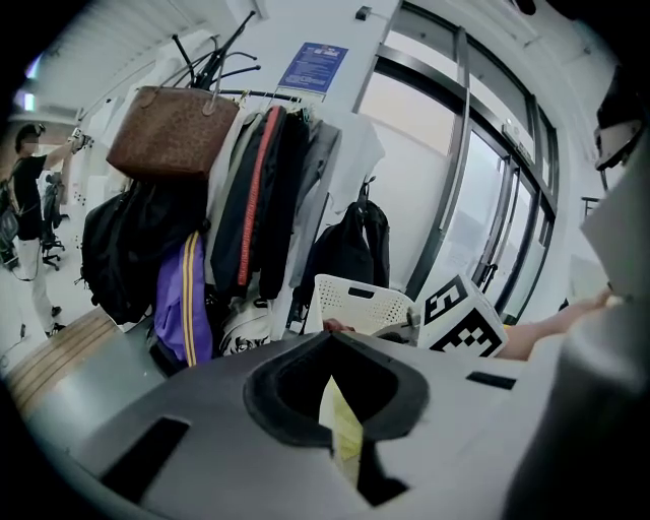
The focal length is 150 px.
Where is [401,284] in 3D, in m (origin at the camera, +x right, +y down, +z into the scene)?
(0.654, 0.251, 1.269)

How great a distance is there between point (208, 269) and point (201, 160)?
0.347m

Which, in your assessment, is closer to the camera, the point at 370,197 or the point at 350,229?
the point at 350,229

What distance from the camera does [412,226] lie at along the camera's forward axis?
3.731ft

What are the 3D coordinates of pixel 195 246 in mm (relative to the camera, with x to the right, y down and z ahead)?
(-439, -34, 417)

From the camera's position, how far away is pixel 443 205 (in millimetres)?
1031

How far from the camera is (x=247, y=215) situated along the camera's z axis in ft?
1.455

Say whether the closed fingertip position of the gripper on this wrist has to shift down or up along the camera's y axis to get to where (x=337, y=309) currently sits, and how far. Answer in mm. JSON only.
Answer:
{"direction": "down", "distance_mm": 76}

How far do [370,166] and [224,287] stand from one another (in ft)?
2.427

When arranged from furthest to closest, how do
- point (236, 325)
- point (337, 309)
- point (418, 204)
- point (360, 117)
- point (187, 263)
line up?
point (418, 204) → point (236, 325) → point (360, 117) → point (187, 263) → point (337, 309)

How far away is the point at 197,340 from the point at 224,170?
0.629 meters

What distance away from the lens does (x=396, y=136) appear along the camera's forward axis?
37.94 inches

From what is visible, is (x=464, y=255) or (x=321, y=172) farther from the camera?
(x=464, y=255)

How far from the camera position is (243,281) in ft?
1.633

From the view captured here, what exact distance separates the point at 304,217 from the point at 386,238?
14.31 inches

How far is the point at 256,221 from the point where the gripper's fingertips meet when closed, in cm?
46.1

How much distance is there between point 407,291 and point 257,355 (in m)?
1.419

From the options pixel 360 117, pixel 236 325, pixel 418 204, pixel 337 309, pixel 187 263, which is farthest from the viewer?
pixel 418 204

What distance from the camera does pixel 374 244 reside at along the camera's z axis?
632 millimetres

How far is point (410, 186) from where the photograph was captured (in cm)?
105.8

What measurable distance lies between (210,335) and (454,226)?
1.814 m

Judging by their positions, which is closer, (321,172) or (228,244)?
(228,244)

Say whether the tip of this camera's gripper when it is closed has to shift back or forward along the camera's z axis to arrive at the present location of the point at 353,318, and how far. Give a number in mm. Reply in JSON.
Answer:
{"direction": "forward", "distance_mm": 269}

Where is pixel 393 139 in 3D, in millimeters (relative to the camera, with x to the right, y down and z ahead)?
(513, -915, 971)

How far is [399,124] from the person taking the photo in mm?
935

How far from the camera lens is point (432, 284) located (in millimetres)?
1264

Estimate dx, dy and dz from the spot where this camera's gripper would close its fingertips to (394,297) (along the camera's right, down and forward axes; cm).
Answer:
(17.0, 5.4, 27.2)
